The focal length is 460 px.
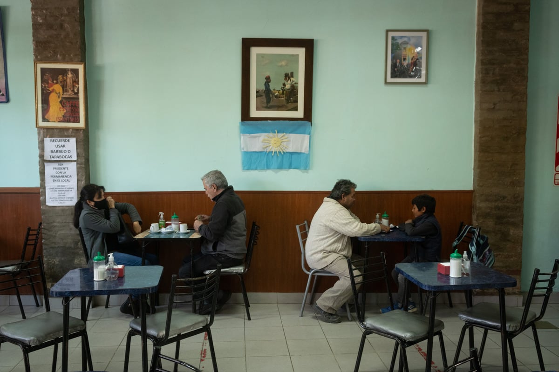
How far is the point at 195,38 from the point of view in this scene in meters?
4.79

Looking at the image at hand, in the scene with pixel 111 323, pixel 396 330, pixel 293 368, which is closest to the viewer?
pixel 396 330

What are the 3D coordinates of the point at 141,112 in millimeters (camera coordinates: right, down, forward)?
(-1451, -775, 4828)

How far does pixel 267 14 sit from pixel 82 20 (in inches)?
73.6

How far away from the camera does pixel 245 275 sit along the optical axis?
16.3 ft

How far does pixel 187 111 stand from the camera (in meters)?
4.85

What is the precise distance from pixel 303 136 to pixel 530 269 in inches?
113

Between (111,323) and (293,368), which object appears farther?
(111,323)

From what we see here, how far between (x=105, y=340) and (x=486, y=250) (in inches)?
141

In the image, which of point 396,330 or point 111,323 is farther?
point 111,323

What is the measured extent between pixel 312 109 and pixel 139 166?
1.94 m

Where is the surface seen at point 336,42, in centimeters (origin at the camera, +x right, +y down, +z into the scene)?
(60, -151, 484)

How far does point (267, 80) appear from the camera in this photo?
15.8 ft

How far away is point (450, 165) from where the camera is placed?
16.3 feet

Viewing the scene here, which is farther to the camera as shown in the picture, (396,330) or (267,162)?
(267,162)

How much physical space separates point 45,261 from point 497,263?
472 centimetres

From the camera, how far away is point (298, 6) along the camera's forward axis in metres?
4.80

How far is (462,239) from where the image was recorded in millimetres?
4734

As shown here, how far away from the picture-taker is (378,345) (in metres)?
3.81

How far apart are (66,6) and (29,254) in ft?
8.54

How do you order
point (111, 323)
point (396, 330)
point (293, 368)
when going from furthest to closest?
point (111, 323) > point (293, 368) > point (396, 330)

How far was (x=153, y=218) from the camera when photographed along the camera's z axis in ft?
16.1

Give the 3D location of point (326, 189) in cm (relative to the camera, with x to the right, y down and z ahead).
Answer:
(51, 4, 496)
